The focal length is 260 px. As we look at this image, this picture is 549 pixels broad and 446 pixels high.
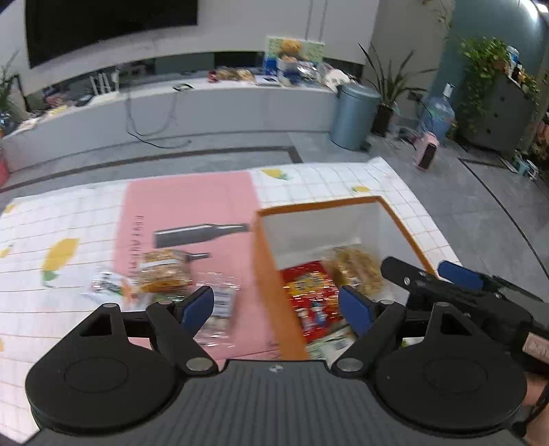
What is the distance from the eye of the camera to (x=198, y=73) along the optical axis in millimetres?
1406

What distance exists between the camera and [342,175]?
1.984 feet

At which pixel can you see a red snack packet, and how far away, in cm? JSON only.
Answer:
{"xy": [310, 292], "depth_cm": 36.0}

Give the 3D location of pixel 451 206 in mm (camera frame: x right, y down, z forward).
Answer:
(1056, -139, 1250)

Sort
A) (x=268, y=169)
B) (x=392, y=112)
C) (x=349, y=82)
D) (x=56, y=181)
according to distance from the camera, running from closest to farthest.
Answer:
1. (x=268, y=169)
2. (x=56, y=181)
3. (x=349, y=82)
4. (x=392, y=112)

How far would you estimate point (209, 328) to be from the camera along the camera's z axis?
32.6 cm

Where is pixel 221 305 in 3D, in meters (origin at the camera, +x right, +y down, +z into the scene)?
(-0.072, 0.106, 0.343)

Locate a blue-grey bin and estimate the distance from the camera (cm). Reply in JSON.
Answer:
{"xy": [355, 114], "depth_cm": 132.4}

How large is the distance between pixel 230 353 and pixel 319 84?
159.0cm

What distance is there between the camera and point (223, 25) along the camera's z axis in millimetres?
1139

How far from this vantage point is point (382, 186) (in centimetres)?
59.9

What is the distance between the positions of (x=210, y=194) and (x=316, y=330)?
0.344 m

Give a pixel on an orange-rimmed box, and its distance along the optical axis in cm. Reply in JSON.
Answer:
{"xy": [268, 270], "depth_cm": 30.3}

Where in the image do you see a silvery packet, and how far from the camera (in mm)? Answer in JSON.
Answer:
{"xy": [106, 282], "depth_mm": 346}

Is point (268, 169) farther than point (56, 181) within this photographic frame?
No

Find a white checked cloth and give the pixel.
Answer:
(51,223)

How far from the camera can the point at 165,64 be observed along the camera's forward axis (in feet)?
4.143

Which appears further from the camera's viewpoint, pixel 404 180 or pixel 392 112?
pixel 392 112

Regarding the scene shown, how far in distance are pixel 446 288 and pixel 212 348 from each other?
292 mm

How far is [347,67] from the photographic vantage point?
4.937 feet

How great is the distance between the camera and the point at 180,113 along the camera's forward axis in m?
1.293

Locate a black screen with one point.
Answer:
[102,24]

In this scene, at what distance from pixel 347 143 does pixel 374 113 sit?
0.845 feet
